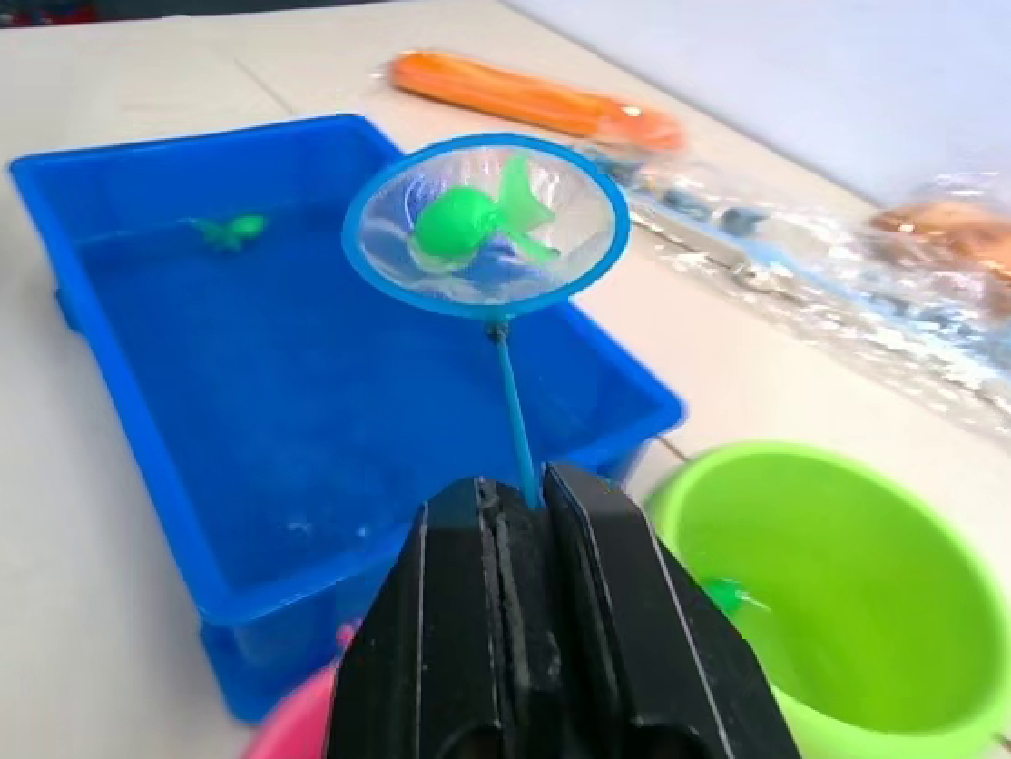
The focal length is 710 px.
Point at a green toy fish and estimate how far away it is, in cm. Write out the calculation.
Position in the image: (463, 218)
Endpoints: (431, 257), (542, 203)
Span in the image = √((542 - 431)² + (257 - 203)²) = 123 px
Actual span ≈ 3.5 cm
Distance from the camera = focal length · actual span / span in the image = 710 · 3.5 / 123 = 20.2 cm
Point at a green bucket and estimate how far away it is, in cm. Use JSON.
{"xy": [873, 621], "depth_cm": 23.7}
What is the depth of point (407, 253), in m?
0.190
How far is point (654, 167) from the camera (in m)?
0.610
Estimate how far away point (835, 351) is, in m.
0.451
